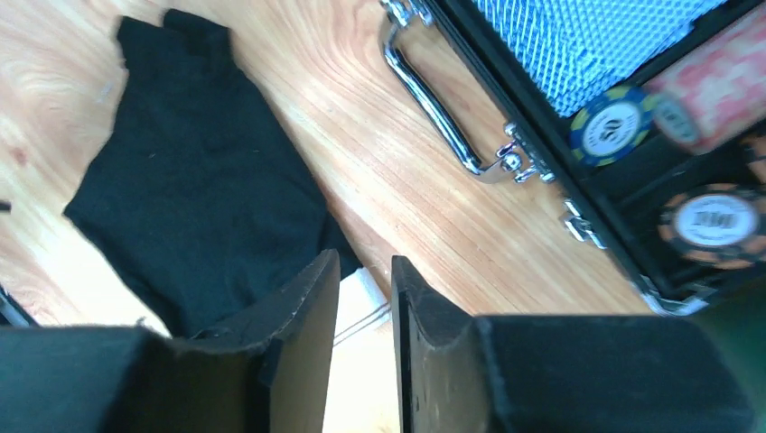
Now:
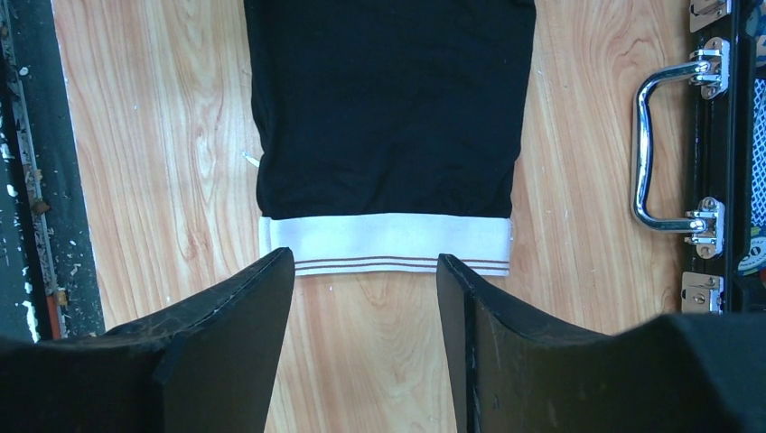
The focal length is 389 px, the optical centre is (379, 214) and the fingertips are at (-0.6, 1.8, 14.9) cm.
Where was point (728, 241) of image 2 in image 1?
[547, 157]
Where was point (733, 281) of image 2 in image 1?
[584, 195]
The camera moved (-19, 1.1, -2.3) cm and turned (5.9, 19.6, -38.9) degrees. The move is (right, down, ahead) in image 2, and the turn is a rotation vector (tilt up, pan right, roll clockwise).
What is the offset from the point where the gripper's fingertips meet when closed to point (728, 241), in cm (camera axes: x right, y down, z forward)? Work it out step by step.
In image 1: (547, 157)
Lens distortion: small
With the camera's turn undone = (547, 157) rotated by (-5.9, -19.6, 38.9) degrees = (400, 265)
Shift in x = 400 - 728 = -328 px
Pixels from centre = 400 - 379 = 21 px
Depth = (focal length * move right - pixels from centre * move ahead) / shift = (389 * (-19) - 21 * (-2.3)) / (-328) = (-7391 - (-48.3)) / (-328) = -7342.7 / (-328) = 22.4 cm
Right of the camera ~ 20.4 cm
Down from the camera ~ 1.6 cm
Offset = (right, down, depth) - fingertips = (20.4, 1.6, 22.4) - (-0.6, 1.8, 14.9) = (21.0, -0.2, 7.5) cm
Would closing now pinch that exact spot? no
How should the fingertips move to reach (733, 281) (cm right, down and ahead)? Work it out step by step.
In image 1: (584, 195)
Lens distortion: small
With the camera's turn undone = (584, 195) rotated by (-5.9, -19.6, 38.9) degrees = (403, 313)
Shift in x = 403 - 733 = -330 px
Pixels from centre = 403 - 379 = 24 px
Depth = (focal length * move right - pixels from centre * move ahead) / shift = (389 * (-19) - 24 * (-2.3)) / (-330) = (-7391 - (-55.2)) / (-330) = -7335.8 / (-330) = 22.2 cm
Right of the camera ~ 20.5 cm
Down from the camera ~ 3.9 cm
Offset = (right, down, depth) - fingertips = (20.5, 3.9, 22.2) - (-0.6, 1.8, 14.9) = (21.1, 2.1, 7.3) cm
Would closing now pinch that exact spot? no
